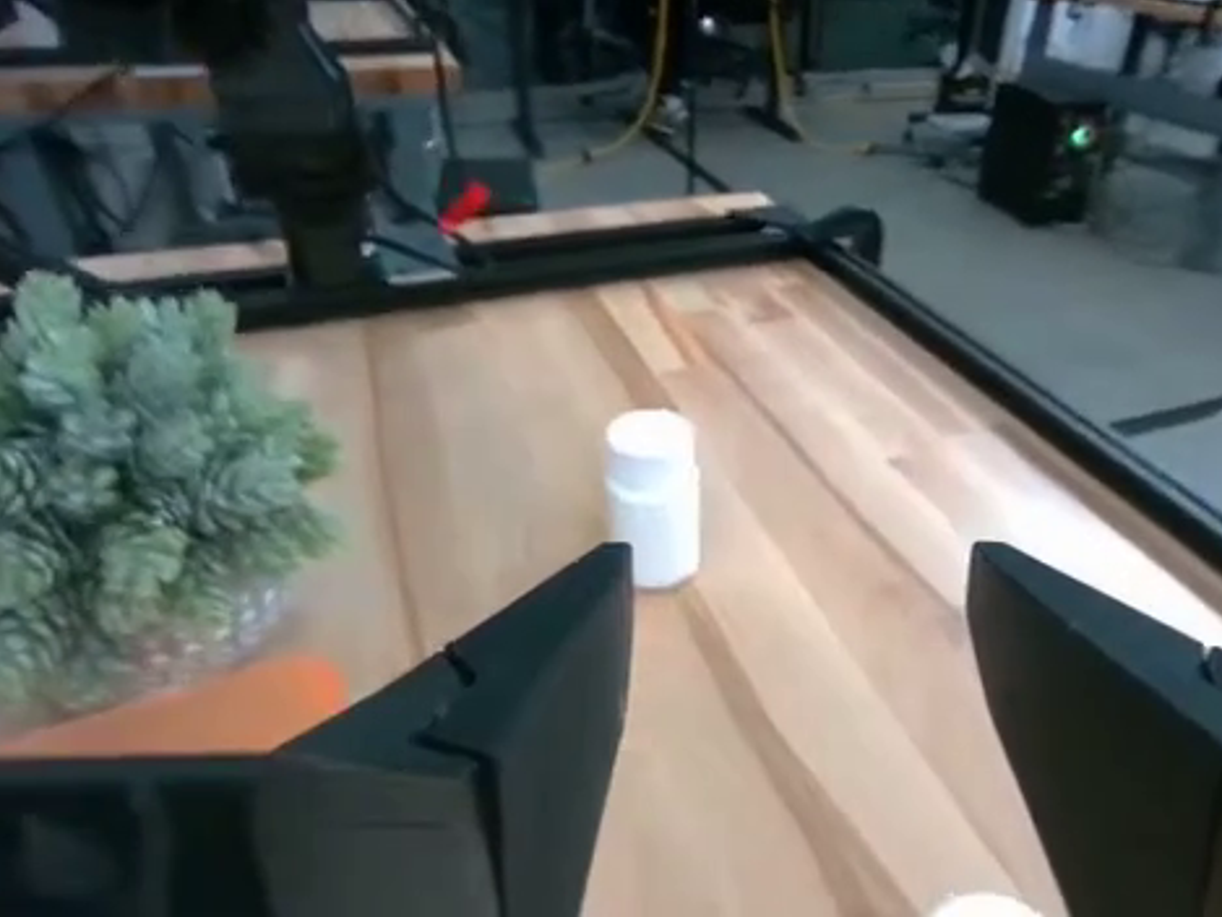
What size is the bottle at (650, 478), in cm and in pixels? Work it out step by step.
Actual size ≈ 7.8 cm
Edge pixels: (647, 410), (657, 586)
Apparent size = √((657 − 647)² + (586 − 410)²) = 176 px
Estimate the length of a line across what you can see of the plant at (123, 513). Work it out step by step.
Actual size ≈ 12.3 cm
Edge pixels: (123, 300), (123, 676)
Apparent size = 676 − 300 = 376 px
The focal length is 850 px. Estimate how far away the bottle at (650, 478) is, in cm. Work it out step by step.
Distance = focal length × actual size / apparent size = 850 × 7.8 / 176 = 37.7 cm
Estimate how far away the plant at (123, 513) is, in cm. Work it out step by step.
Distance = focal length × actual size / apparent size = 850 × 12.3 / 376 = 27.8 cm
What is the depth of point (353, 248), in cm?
58.5
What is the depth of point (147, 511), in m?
0.26
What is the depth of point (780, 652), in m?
0.35
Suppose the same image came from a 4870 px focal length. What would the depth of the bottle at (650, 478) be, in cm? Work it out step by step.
Distance = focal length × actual size / apparent size = 4870 × 7.8 / 176 = 215.8 cm
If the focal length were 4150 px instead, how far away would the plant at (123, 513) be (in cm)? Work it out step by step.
Distance = focal length × actual size / apparent size = 4150 × 12.3 / 376 = 135.8 cm
